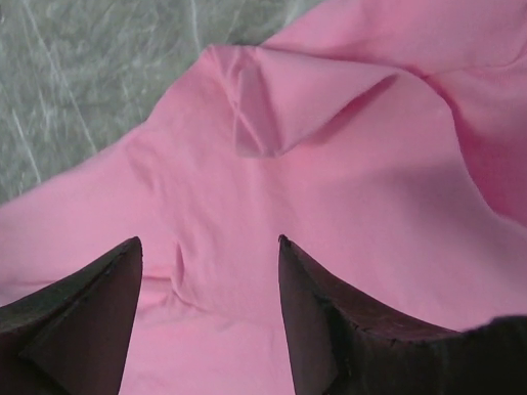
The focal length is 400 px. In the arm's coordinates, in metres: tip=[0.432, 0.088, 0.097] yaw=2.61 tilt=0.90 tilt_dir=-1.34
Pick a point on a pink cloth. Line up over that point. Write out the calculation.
Pink cloth: at (372, 135)
Going straight down, the gripper lands at: (308, 207)
Error right in the image: about 0.029 m
Error up in the image: about 0.037 m
Image right, in the arm's axes = (cos(yaw), sin(yaw)) = (cos(2.61), sin(2.61)) = (-0.862, 0.507)
Image up, in the arm's axes = (-sin(yaw), cos(yaw)) = (-0.507, -0.862)
Move = error right * image right + error up * image up = 0.029 * (-0.862, 0.507) + 0.037 * (-0.507, -0.862) = (-0.044, -0.017) m
Target = tip + move = (0.432, 0.088) + (-0.044, -0.017) = (0.388, 0.071) m
Distance to move = sqrt((-0.044)^2 + (-0.017)^2) = 0.047 m
Already lined up (within 0.02 m)? 0.047 >= 0.02, so no
